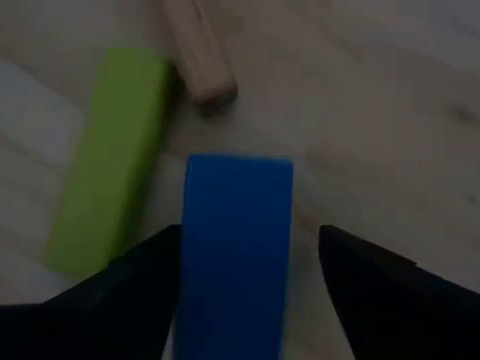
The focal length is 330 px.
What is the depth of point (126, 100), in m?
0.103
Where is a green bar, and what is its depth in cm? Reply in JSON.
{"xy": [109, 159], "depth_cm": 10.2}
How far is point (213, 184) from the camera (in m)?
0.085
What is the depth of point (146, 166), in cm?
10.5
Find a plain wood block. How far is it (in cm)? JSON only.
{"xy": [198, 55], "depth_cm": 9.5}
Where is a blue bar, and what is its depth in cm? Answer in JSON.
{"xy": [235, 249], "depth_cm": 8.5}
